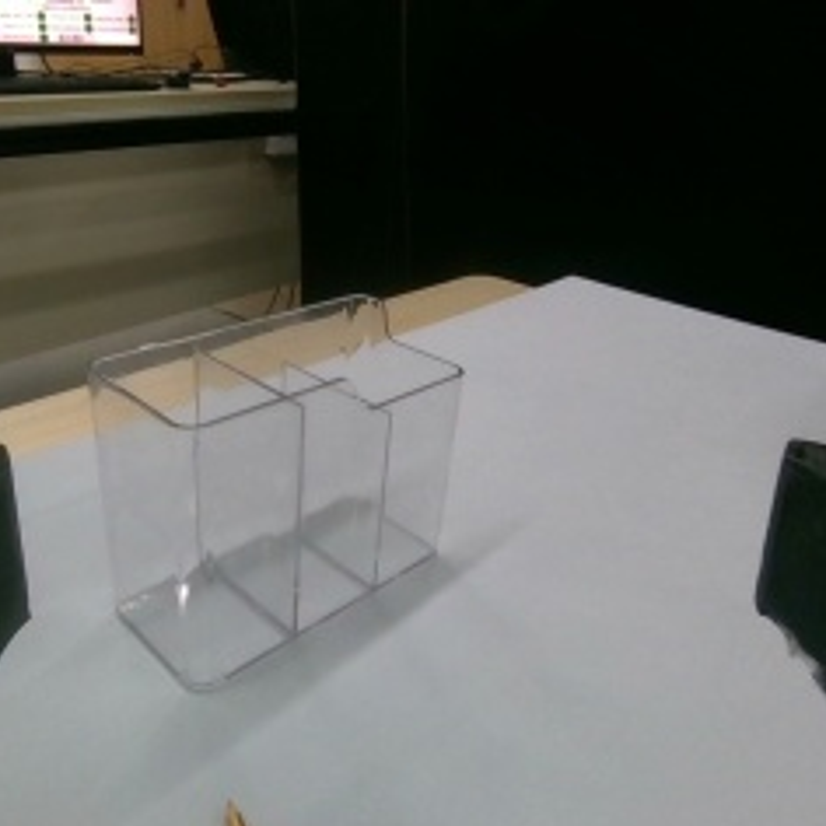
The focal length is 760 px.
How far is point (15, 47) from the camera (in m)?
1.600
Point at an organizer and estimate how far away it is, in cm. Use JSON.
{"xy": [281, 481], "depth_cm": 23.6}
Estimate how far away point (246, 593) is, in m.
0.243
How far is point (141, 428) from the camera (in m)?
0.222
